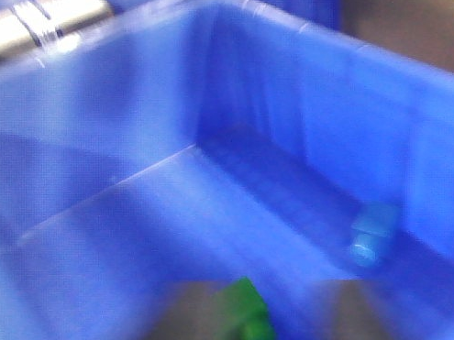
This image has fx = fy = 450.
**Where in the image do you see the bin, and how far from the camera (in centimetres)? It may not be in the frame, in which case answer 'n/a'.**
(x=368, y=119), 38.8 cm

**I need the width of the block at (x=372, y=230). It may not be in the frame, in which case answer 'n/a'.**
3.6 cm.

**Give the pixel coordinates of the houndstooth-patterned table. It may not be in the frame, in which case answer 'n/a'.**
n/a

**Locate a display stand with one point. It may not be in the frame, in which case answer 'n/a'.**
n/a

